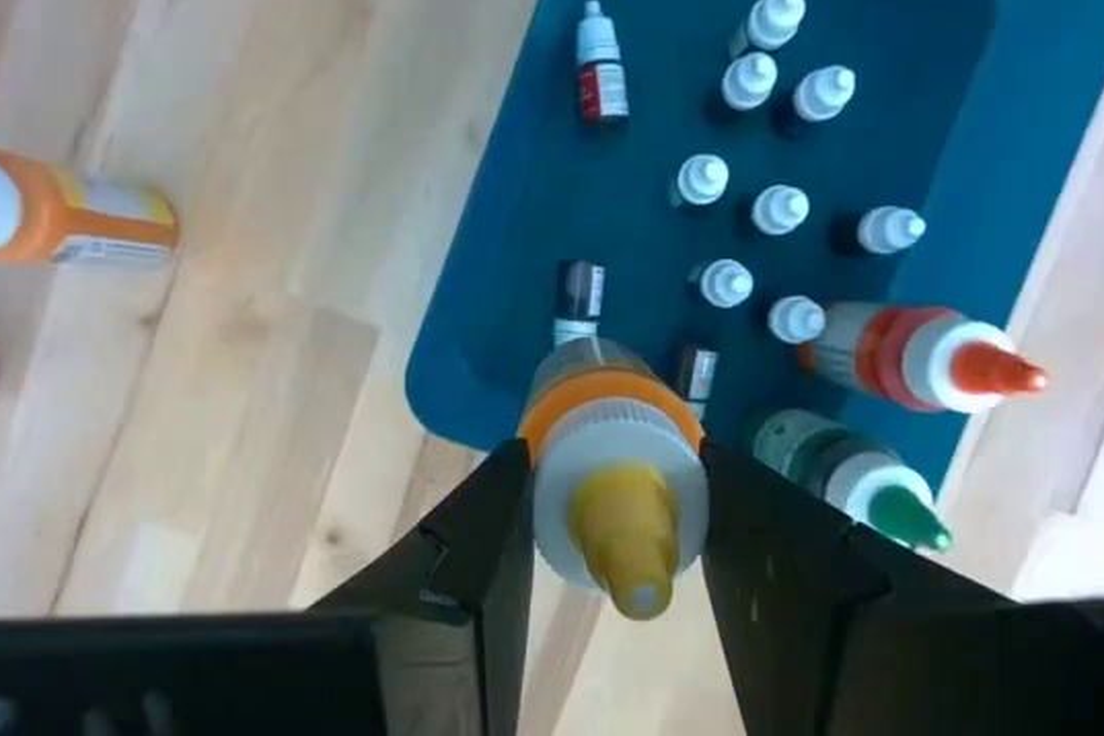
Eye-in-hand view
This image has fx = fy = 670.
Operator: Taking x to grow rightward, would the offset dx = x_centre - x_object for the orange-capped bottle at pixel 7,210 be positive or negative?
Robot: positive
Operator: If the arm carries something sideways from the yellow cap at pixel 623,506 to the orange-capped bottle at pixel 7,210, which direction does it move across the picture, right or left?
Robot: left
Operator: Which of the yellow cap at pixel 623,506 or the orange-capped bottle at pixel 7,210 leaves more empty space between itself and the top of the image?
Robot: the yellow cap
